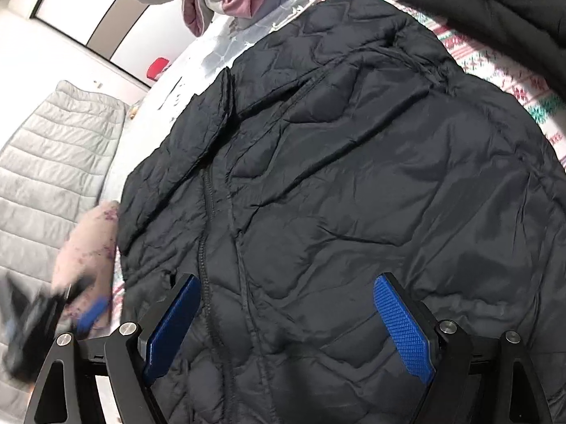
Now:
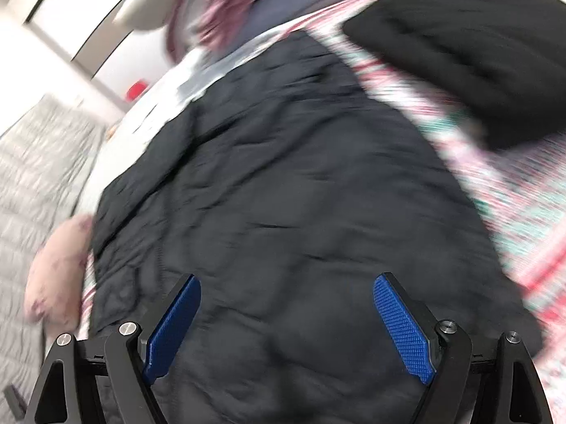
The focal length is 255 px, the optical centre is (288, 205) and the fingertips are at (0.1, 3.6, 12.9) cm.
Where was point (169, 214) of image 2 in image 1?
[206, 206]
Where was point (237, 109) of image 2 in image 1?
[287, 78]
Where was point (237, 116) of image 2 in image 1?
[288, 86]
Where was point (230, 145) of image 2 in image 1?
[285, 123]
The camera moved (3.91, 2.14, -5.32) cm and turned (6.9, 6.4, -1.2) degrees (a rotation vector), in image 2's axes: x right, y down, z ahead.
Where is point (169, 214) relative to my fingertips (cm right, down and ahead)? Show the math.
Match in image 1: (206, 206)
Lens distortion: small
With the camera's turn undone = (206, 206) rotated by (-6.9, -6.4, 1.2) degrees = (172, 236)
Parallax in y = 236 − 214 = 22 px
Pixels from centre = 236 − 205 = 31 px
Depth = (focal length × move down − pixels from centre × move ahead) / parallax = (255 × 2.14 − 31 × (-5.32)) / 22 = (545.7 − (-164.92)) / 22 = 710.62 / 22 = 32.3 cm
Right of the camera ≈ -16.5 cm
Down from the camera ≈ 1.2 cm
From the fingertips = (right, down, depth) − fingertips = (-16.5, 1.2, 32.3) − (0.1, 3.6, 12.9) = (-16.6, -2.4, 19.4) cm
Is that point where the fingertips would close? no
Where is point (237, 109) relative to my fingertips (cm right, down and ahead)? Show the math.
Match in image 1: (287, 78)
Lens distortion: too large to triangulate
Depth ≈ 32.3 cm
Right of the camera ≈ -6.9 cm
Down from the camera ≈ -13.0 cm
From the fingertips = (right, down, depth) − fingertips = (-6.9, -13.0, 32.3) − (0.1, 3.6, 12.9) = (-7.0, -16.6, 19.4) cm
Is that point where the fingertips would close? no
